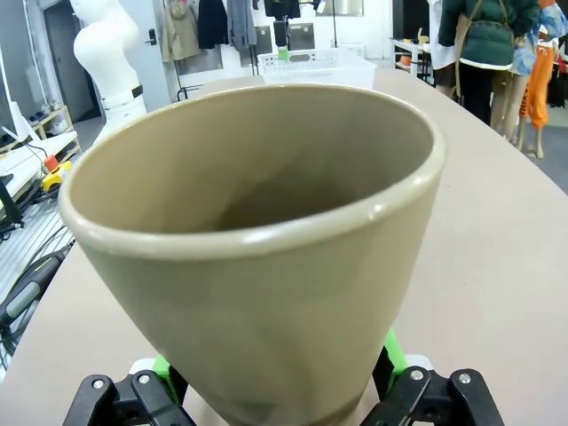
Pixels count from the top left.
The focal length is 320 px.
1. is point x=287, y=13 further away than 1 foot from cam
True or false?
True.
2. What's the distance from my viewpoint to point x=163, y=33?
10.0 feet.
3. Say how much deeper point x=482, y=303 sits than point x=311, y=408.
0.4 feet.
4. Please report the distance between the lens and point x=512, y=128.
5.6 feet.
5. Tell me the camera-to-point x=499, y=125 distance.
5.7 feet.
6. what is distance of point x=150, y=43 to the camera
10.2 feet.
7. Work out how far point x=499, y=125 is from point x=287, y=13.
5.9 feet.
